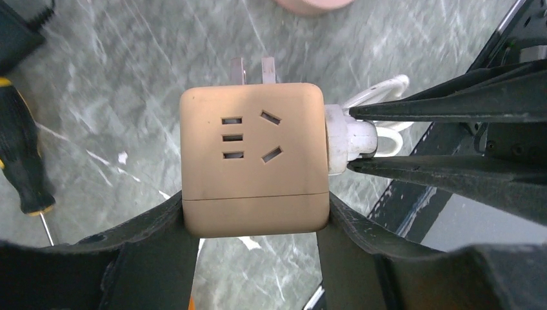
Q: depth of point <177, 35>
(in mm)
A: 201 mm
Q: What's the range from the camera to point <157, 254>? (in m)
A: 0.087 m
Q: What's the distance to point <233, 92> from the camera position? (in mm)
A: 102 mm
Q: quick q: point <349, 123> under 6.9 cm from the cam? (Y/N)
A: N
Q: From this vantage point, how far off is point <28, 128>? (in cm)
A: 16.2 cm
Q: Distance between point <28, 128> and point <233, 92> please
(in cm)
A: 14.3 cm
